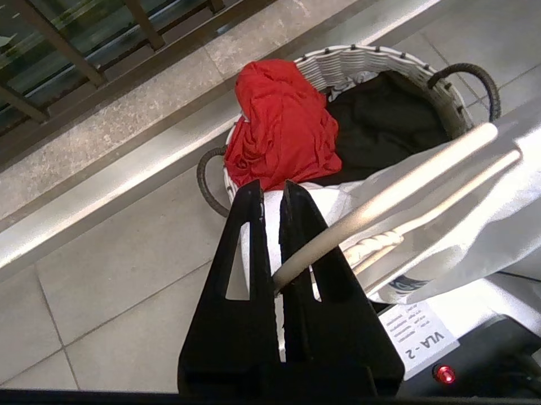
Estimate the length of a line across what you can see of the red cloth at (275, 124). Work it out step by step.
True span ≈ 15.6 cm
Endpoints: (236, 128), (334, 119)
Span in the image = √((334 - 236)² + (128 - 119)²) = 98 px
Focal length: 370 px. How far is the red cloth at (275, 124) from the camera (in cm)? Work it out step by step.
Distance = focal length × true span / span in the image = 370 × 15.6 / 98 = 58.9 cm
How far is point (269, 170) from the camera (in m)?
0.575
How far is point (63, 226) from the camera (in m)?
0.898
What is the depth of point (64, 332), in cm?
92.3
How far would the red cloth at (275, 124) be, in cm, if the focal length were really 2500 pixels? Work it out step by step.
Distance = focal length × true span / span in the image = 2500 × 15.6 / 98 = 398.0 cm
